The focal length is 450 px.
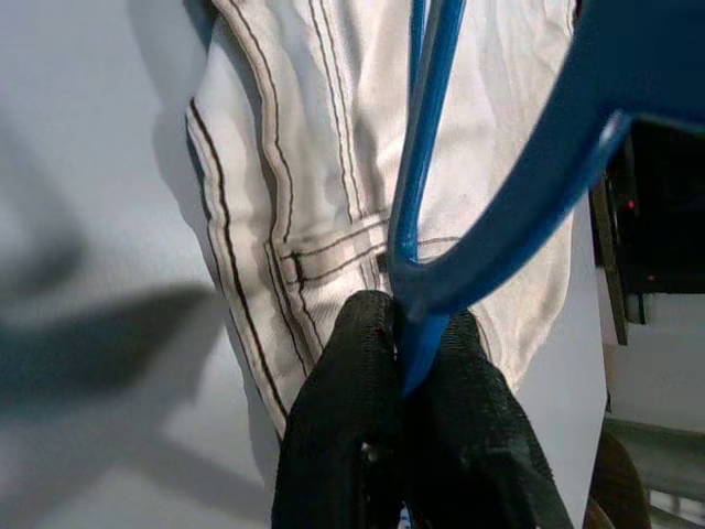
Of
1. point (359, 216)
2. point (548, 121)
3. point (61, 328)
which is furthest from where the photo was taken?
point (359, 216)

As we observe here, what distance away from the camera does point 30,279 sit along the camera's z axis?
0.277 feet

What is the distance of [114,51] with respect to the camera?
0.099 m

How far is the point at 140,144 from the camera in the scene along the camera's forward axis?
0.102m

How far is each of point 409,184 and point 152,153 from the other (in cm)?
6.1

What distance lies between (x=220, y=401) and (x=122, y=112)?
0.240 feet

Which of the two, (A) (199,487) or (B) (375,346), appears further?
(A) (199,487)

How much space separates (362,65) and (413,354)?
0.356 feet

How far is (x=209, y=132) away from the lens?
4.40 inches

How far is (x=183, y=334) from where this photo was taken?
0.354 ft

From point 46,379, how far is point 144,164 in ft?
0.161

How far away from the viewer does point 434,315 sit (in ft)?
0.208

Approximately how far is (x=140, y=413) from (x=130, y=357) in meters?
0.013

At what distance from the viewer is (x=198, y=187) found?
4.38 inches

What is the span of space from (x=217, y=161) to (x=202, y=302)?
3.6cm

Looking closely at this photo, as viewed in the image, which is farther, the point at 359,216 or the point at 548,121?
the point at 359,216

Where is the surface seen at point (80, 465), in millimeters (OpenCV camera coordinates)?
(-54, 41, 90)

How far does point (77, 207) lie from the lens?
9.2 centimetres

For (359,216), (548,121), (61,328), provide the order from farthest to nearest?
(359,216) → (61,328) → (548,121)

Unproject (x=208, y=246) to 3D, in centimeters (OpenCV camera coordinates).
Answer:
(-3.5, -0.3, 11.3)

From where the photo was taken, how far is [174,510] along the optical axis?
4.12 inches

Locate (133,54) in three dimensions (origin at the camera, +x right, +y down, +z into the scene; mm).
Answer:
(-49, -47, 101)

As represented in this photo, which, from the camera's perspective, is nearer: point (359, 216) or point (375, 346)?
point (375, 346)
